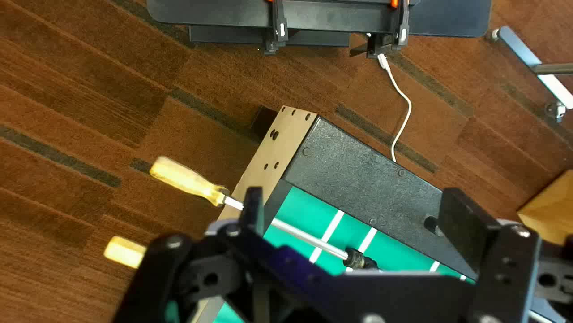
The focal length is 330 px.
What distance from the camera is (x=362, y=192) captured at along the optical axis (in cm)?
57.3

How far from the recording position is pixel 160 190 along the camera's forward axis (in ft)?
4.735

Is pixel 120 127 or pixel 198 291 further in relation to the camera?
pixel 120 127

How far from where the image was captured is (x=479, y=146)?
5.797 feet

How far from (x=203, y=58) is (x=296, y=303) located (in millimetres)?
1395

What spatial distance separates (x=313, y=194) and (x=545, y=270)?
446 millimetres

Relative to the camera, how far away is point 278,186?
0.540 m

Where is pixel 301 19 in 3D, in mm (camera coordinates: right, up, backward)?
(21, 244, -562)

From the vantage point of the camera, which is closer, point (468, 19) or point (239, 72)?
point (468, 19)

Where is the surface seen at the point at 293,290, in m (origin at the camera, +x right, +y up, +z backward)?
(0.001, -0.032, -0.081)

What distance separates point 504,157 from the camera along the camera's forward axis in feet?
5.973

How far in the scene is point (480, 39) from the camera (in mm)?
1621

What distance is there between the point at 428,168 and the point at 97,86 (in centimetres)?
158.4

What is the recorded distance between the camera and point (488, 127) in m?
1.752

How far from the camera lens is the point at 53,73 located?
1.254 meters

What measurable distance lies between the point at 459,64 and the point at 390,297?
182.3 cm

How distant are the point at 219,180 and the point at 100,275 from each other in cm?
68.0

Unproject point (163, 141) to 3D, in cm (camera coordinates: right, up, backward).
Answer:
(-53.6, 8.6, -139.7)

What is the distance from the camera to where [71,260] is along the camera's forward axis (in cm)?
143.5

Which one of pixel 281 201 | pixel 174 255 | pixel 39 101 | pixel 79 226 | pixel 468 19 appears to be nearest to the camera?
pixel 174 255

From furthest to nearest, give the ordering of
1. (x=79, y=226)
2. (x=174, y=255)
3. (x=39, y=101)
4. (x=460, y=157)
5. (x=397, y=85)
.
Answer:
(x=460, y=157) → (x=397, y=85) → (x=79, y=226) → (x=39, y=101) → (x=174, y=255)

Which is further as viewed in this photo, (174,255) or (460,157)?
(460,157)

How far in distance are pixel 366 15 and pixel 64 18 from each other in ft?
3.914
